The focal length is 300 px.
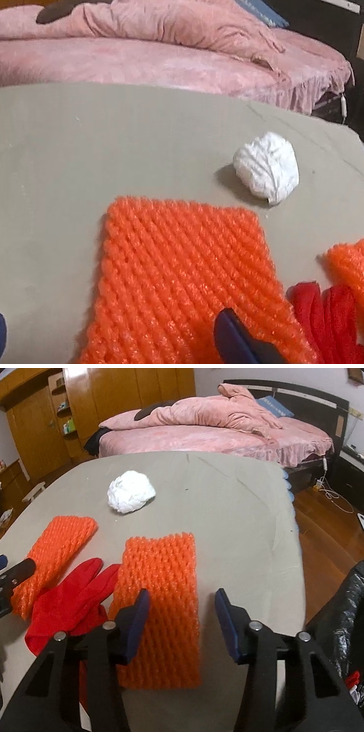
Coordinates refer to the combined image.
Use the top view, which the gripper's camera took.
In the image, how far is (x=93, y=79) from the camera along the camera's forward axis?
1.865ft

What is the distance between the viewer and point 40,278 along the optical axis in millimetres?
145

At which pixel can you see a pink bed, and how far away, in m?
(158,43), 0.959 m

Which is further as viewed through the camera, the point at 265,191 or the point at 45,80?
the point at 45,80

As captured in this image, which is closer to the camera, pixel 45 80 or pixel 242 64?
pixel 45 80

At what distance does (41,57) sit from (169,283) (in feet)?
2.612

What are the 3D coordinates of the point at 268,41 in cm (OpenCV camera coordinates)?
(40.7, -61.8, 118.3)

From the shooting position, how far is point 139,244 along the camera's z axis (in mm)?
156

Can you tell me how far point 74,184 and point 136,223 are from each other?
76mm

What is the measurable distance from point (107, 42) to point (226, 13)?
43.7 cm

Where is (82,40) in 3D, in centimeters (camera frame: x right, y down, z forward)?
(-32.7, -53.0, 96.3)

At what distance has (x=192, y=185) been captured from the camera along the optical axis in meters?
0.234

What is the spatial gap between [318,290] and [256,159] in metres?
0.101

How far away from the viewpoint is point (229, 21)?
0.948 m

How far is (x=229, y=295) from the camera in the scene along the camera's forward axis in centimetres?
13.6

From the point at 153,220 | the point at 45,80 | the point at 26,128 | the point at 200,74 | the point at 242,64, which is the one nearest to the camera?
the point at 153,220

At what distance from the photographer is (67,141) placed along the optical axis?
0.266 meters

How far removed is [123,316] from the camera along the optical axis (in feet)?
0.394
